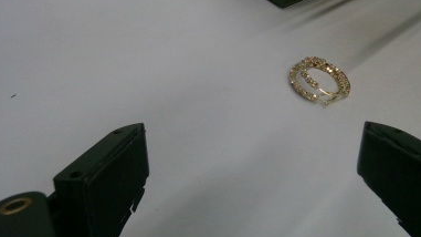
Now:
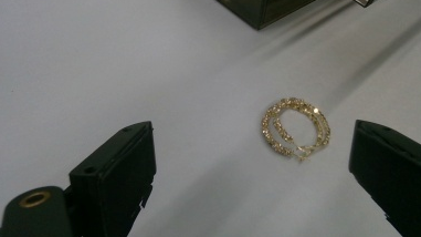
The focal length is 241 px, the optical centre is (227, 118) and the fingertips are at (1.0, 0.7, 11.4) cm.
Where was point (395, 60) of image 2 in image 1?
[406, 36]
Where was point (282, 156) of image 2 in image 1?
[309, 100]
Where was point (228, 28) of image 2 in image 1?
[255, 6]
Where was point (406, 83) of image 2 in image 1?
[417, 54]
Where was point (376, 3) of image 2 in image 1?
out of view
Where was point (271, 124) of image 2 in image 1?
[298, 75]
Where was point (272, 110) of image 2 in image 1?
[298, 66]
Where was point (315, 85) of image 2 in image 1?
[335, 51]
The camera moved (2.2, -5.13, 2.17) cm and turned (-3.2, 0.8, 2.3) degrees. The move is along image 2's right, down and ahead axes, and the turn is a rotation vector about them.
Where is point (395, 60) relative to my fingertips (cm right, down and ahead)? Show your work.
Match in image 1: (406, 36)
Lens distortion: small
Without the rotation = (406, 36) rotated by (3.2, -0.8, -2.3) degrees = (401, 14)
Parallax in y = 14 - 60 = -46 px
Pixels from centre = 14 - 118 = -104 px
Depth = (focal length × move down - pixels from centre × move ahead) / parallax = (241 × (-5.13) - (-104) × 2.17) / (-46) = (-1236.33 - (-225.68)) / (-46) = -1010.65 / (-46) = 22.0 cm
Right of the camera ≈ 15.5 cm
Down from the camera ≈ -5.4 cm
Offset = (right, down, depth) - fingertips = (15.5, -5.4, 22.0) - (1.0, 0.7, 11.4) = (14.5, -6.1, 10.6) cm
If I closed now, would that point be between the fingertips? no
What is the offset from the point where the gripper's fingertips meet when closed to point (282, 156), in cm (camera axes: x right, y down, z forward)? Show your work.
Match in image 1: (309, 100)
Lens distortion: small
Without the rotation = (309, 100) rotated by (3.2, -0.8, -2.3) degrees = (305, 83)
Parallax in y = 83 - 156 = -73 px
Pixels from centre = 83 - 118 = -35 px
Depth = (focal length × move down - pixels from centre × move ahead) / parallax = (241 × (-5.13) - (-35) × 2.17) / (-73) = (-1236.33 - (-75.95)) / (-73) = -1160.38 / (-73) = 15.9 cm
Right of the camera = (x - centre x) × depth / focal length = (282 - 227) × 15.9 / 241 = 3.6 cm
Down from the camera = (y - centre y) × depth / focal length = (156 - 118) × 15.9 / 241 = 2.5 cm
Offset = (right, down, depth) - fingertips = (3.6, 2.5, 15.9) - (1.0, 0.7, 11.4) = (2.6, 1.8, 4.5) cm
If I closed now, would that point be between the fingertips? no
